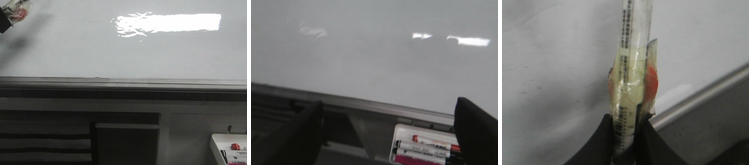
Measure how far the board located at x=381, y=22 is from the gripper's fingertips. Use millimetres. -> 230
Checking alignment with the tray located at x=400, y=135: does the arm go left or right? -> right
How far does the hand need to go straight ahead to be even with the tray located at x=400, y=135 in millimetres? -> 278
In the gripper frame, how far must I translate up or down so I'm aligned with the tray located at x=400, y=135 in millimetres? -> down: 254
